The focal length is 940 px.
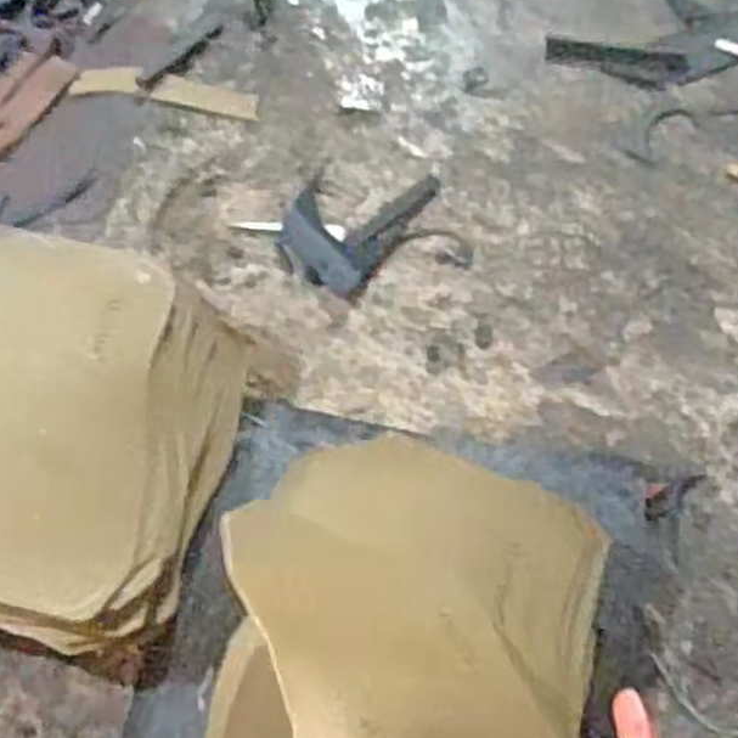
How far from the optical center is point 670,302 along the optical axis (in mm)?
768

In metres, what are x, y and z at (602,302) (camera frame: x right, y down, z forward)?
(0.177, -0.052, 0.760)

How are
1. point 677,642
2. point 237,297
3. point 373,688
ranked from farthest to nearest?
point 237,297 → point 677,642 → point 373,688

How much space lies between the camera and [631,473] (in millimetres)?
693

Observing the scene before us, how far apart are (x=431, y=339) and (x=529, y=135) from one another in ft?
0.730

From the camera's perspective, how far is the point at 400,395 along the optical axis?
2.352 feet

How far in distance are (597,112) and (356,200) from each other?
22.8 centimetres

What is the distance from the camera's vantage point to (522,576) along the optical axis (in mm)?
577

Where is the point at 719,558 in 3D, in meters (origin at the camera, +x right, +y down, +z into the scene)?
(0.230, 0.126, 0.672)

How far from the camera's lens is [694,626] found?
0.648 metres

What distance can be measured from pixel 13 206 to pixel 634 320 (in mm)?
516

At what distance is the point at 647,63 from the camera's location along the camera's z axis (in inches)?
33.87

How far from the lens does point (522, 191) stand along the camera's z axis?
79.9cm

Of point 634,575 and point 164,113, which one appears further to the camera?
point 164,113

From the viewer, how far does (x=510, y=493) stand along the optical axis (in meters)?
0.600

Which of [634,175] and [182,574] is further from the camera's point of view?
[634,175]

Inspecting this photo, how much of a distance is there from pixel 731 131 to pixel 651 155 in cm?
7.5

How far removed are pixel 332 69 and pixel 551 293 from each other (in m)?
0.287

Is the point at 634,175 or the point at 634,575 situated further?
the point at 634,175

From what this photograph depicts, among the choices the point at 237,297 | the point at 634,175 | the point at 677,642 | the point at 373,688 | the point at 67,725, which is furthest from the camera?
the point at 634,175

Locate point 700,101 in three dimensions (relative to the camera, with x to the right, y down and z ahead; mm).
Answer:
(282, -231, 853)

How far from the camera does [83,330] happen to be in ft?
2.050

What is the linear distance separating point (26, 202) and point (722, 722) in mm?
642
